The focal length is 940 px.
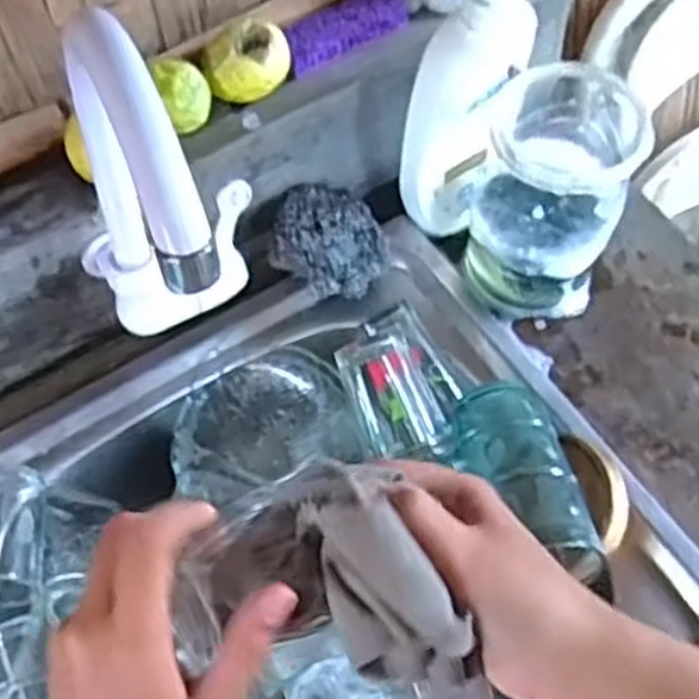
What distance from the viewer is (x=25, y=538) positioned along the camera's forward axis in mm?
611

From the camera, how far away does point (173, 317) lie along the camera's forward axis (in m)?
0.62

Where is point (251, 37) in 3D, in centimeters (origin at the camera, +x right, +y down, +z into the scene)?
(-6.6, -20.8, 63.4)

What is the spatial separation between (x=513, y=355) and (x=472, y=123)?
0.17m

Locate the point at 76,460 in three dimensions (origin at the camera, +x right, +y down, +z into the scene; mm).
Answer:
(-199, 81, 667)

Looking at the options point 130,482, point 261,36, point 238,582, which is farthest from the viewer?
point 130,482

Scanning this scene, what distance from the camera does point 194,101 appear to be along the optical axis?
2.068 feet

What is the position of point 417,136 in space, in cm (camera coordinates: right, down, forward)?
(4.5, -14.5, 65.4)

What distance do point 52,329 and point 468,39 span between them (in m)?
0.35

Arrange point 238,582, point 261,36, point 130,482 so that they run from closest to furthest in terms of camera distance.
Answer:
point 238,582 → point 261,36 → point 130,482

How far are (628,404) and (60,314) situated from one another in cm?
40.9

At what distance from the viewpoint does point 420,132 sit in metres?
0.65

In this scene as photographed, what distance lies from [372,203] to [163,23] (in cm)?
21.3

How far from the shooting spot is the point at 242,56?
62.5 centimetres

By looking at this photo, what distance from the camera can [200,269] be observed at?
0.36 m

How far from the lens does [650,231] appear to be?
750 millimetres

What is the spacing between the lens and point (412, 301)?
2.327 feet

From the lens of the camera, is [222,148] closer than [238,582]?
No

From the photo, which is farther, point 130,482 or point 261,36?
point 130,482

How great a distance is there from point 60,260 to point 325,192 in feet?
0.68

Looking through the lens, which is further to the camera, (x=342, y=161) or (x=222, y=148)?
(x=342, y=161)

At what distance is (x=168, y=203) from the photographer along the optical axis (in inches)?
13.64

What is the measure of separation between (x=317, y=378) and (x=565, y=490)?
198mm
